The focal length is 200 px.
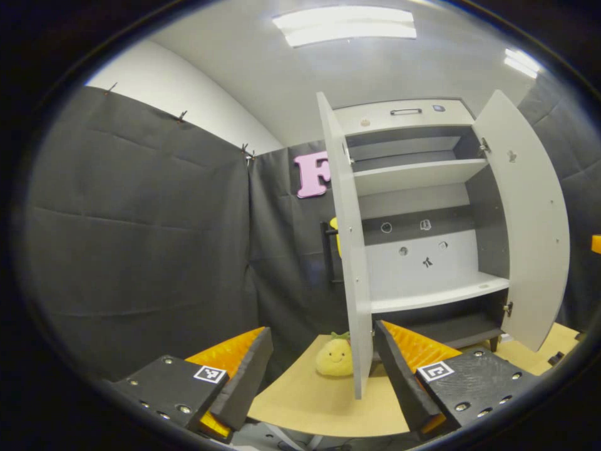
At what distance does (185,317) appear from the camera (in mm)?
780

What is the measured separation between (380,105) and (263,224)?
0.959m

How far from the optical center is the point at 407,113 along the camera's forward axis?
1.699 ft

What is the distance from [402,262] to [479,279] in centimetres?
37.3

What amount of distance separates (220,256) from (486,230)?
134.3cm

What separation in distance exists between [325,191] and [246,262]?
0.687 meters

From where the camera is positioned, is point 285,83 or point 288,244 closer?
point 288,244

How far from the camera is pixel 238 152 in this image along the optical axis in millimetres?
1468

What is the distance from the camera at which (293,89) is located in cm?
186.3

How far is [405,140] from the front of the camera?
63.3cm

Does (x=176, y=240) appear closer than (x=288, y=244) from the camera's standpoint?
Yes

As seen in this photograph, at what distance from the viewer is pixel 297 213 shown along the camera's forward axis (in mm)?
1178

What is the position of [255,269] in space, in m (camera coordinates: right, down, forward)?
(-0.279, 0.301, 1.187)

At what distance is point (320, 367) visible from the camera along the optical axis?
20.60 inches

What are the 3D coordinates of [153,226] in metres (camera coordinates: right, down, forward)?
(-0.689, 0.001, 0.753)

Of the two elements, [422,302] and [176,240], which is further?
[176,240]

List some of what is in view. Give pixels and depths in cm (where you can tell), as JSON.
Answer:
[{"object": "yellow plush toy", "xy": [334, 359], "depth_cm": 51.3}, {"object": "grey shoe cabinet", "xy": [421, 175], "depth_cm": 58.6}, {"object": "wooden board", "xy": [308, 401]}]

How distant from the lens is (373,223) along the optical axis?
0.775 metres
